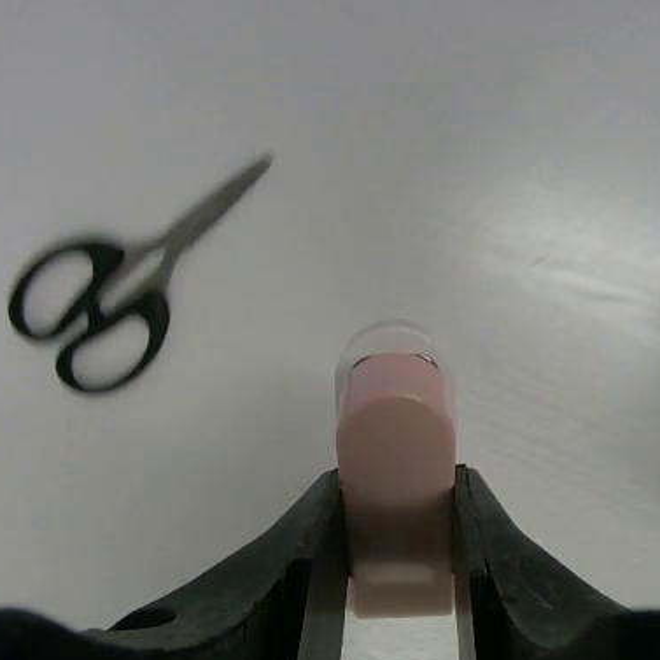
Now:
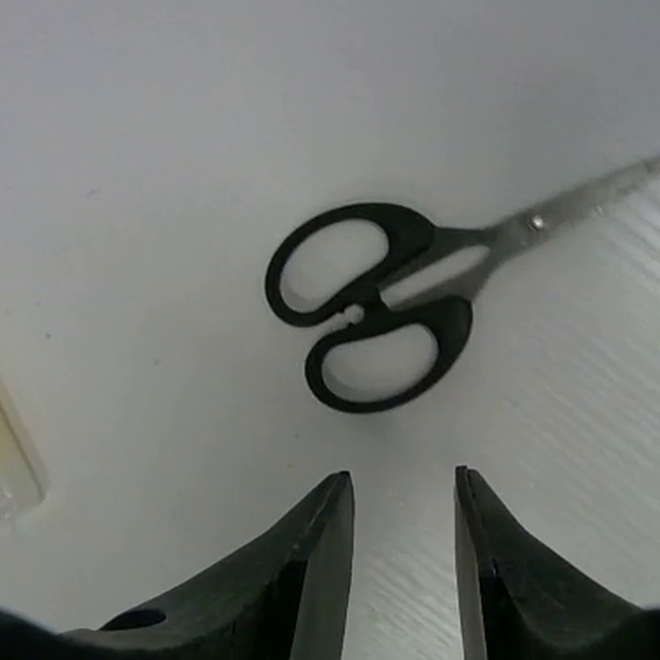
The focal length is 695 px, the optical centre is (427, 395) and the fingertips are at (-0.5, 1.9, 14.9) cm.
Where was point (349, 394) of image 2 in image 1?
[92, 383]
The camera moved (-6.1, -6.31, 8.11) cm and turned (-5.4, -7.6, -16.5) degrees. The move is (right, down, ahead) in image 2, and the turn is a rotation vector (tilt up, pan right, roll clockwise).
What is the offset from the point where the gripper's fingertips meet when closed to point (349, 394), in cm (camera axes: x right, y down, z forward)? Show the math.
In image 1: (92, 383)
Lens distortion: small
Without the rotation = (92, 383) rotated by (5.4, 7.6, 16.5) degrees = (220, 242)
Disparity in y = 242 - 394 = -152 px
Pixels from centre = 242 - 395 = -153 px
Depth = (focal length * move down - pixels from centre * move ahead) / disparity = (695 * (-6.31) - (-153) * 8.11) / (-152) = (-4385.45 - (-1240.83)) / (-152) = -3144.62 / (-152) = 20.7 cm
Right of the camera = (x - centre x) * depth / focal length = (349 - 427) * 20.7 / 695 = -2.3 cm
Down from the camera = (y - centre y) * depth / focal length = (394 - 395) * 20.7 / 695 = 0.0 cm
Offset = (right, down, depth) - fingertips = (-2.3, 0.0, 20.7) - (-0.5, 1.9, 14.9) = (-1.8, -1.9, 5.8) cm
Between the fingers? no
